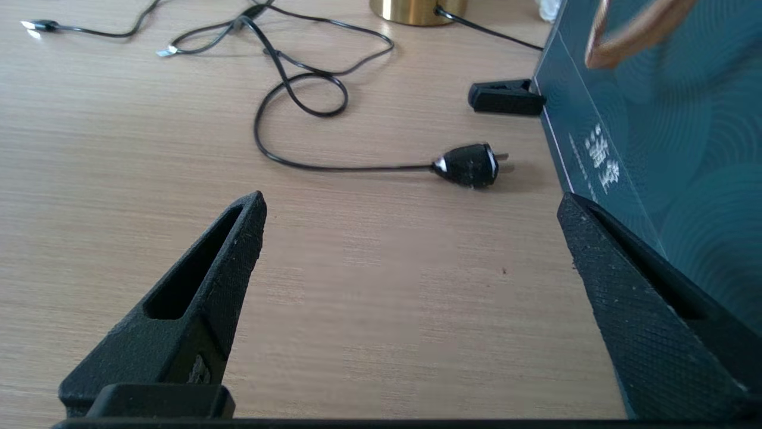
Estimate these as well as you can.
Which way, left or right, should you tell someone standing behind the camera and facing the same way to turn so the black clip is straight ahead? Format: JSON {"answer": "right"}
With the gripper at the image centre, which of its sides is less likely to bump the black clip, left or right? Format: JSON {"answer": "left"}
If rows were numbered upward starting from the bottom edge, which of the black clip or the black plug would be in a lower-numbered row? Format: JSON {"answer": "the black plug"}
